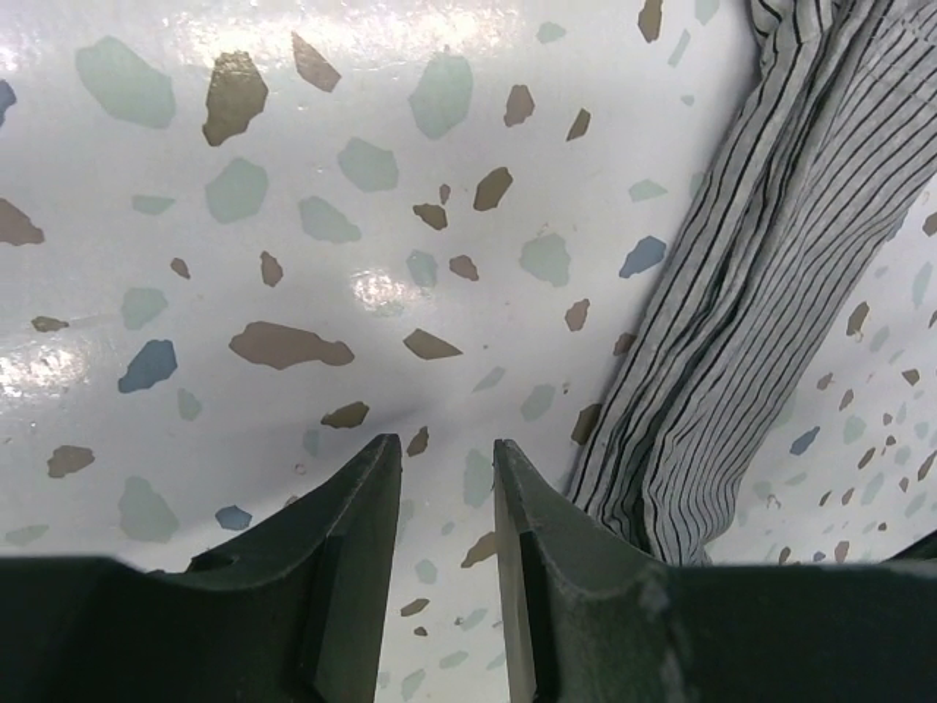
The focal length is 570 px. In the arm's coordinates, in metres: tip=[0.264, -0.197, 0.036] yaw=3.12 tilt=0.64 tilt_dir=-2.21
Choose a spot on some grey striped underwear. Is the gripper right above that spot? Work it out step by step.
Grey striped underwear: pixel (707, 365)
Where the gripper would land: (414, 411)
Offset right in the picture ≈ 0.098 m
Offset up in the picture ≈ 0.006 m
Picture right, in the arm's axes = (cos(yaw), sin(yaw)) = (cos(3.12), sin(3.12)) = (-1.000, 0.022)
Picture up, in the arm's axes = (-sin(yaw), cos(yaw)) = (-0.022, -1.000)
Move = offset right * picture right + offset up * picture up = 0.098 * (-1.000, 0.022) + 0.006 * (-0.022, -1.000) = (-0.098, -0.004) m
New position = tip + move = (0.264, -0.197) + (-0.098, -0.004) = (0.166, -0.201) m
Distance to move = sqrt((-0.098)^2 + (-0.004)^2) = 0.098 m
Lined up (within 0.02 m)? 0.098 >= 0.02, so no
